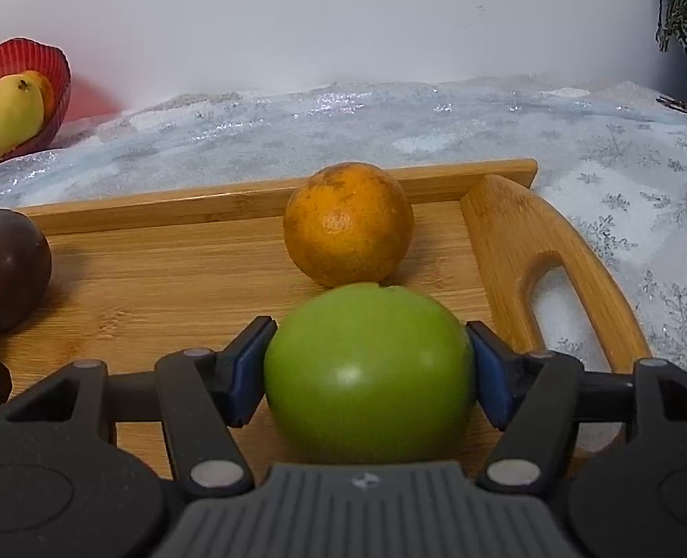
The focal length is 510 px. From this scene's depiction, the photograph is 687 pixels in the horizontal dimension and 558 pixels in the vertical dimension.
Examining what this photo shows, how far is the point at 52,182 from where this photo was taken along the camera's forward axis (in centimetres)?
36.4

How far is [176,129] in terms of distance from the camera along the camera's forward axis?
16.80 inches

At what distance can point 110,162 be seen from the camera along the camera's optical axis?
15.07 inches

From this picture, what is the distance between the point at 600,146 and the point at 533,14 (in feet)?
0.92

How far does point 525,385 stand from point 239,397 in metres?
0.06

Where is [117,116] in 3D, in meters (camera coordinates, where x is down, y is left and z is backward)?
(-0.184, 0.272, -0.539)

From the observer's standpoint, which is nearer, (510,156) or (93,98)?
(510,156)

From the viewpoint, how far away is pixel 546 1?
0.49 m

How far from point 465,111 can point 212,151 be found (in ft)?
0.68

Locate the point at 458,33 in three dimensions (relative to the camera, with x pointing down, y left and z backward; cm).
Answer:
(-27.9, -13.1, -52.1)

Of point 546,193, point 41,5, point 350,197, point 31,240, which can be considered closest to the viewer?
point 350,197

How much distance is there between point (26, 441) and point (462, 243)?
20.1cm

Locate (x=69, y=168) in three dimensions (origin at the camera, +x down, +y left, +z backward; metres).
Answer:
(-0.085, 0.232, -0.374)

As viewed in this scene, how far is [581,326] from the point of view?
0.17 m

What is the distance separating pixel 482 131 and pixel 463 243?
0.540ft

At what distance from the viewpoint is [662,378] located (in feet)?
0.26

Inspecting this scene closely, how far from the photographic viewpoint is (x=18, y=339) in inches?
8.28

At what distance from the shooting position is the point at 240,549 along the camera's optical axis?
48mm

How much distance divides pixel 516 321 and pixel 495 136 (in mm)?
207

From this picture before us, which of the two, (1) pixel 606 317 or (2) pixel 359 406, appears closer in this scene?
(2) pixel 359 406

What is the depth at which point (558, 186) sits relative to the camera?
0.28m

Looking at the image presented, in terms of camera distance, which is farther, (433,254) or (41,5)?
(41,5)

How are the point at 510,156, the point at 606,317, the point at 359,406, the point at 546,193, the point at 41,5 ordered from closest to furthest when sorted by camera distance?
the point at 359,406
the point at 606,317
the point at 546,193
the point at 510,156
the point at 41,5
